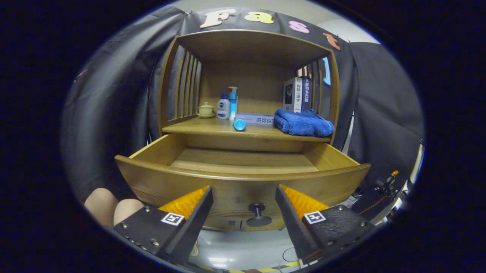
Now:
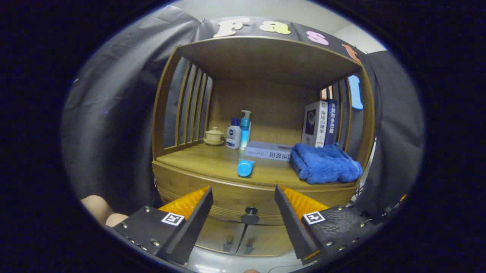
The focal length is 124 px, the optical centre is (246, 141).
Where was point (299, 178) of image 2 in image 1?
[282, 132]
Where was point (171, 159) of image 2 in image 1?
[174, 127]
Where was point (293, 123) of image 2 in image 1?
[274, 96]
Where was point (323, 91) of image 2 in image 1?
[299, 70]
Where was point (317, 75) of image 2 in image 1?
[293, 57]
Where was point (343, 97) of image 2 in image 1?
[315, 74]
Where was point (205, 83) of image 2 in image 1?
[196, 66]
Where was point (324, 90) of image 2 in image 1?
[300, 70]
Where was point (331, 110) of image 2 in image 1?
[305, 84]
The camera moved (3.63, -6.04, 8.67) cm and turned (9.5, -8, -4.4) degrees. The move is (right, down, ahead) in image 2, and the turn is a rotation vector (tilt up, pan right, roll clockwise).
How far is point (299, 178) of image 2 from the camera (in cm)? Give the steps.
Same point in image 1: (282, 132)
Lens distortion: too large to triangulate
Estimated depth ≈ 26.1 cm
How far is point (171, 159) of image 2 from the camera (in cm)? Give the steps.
Same point in image 1: (174, 127)
Lens distortion: too large to triangulate
Estimated depth ≈ 29.4 cm
